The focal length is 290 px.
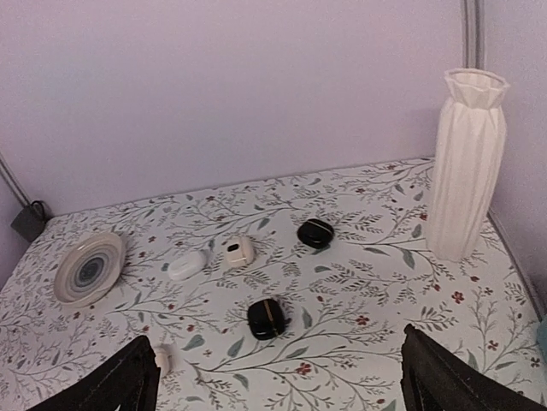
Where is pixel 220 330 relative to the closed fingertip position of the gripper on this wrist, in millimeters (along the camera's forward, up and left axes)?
(263, -113, 72)

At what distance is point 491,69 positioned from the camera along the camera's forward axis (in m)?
0.359

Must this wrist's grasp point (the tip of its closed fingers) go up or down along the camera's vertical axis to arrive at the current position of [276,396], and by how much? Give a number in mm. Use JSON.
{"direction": "down", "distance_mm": 159}

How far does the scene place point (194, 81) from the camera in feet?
1.563

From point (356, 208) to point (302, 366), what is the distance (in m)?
0.271

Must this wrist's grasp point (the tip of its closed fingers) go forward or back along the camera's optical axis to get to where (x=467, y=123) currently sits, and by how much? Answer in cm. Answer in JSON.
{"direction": "forward", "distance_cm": 13.9}

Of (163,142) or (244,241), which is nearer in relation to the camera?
(244,241)

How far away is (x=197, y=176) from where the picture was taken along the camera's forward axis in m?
0.614

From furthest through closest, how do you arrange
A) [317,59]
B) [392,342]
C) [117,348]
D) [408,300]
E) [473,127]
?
[317,59], [117,348], [408,300], [392,342], [473,127]

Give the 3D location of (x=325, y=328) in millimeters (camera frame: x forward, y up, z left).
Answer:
(327, -149, -61)

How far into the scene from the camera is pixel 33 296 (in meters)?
0.480

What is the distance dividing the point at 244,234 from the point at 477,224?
0.355m

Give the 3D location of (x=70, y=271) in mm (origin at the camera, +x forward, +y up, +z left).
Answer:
(504, -142, 434)

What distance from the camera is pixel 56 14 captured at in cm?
37.5

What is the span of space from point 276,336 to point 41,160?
0.745m

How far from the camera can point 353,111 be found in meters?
0.495

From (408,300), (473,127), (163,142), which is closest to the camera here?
(473,127)

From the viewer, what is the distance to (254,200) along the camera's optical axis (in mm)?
553

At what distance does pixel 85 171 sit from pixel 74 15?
380 mm

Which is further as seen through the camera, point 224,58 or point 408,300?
point 224,58

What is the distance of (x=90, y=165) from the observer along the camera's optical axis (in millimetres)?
611

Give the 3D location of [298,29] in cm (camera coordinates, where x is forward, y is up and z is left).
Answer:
(40.8, 27.8, -3.9)

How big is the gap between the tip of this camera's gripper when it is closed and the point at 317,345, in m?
0.251

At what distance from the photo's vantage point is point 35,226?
67.3 cm

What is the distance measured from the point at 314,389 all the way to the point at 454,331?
0.175 metres
